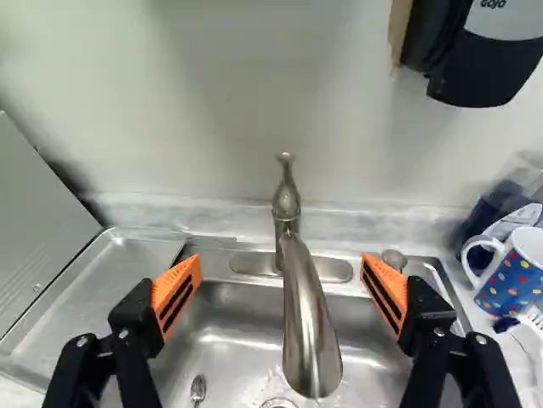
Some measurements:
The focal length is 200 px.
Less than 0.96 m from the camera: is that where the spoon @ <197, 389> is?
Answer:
yes
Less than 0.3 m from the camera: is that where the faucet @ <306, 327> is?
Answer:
yes
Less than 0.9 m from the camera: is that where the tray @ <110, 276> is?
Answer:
yes
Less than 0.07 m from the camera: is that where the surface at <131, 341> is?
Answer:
no
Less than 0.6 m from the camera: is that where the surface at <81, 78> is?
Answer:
yes
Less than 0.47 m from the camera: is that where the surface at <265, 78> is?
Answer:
yes
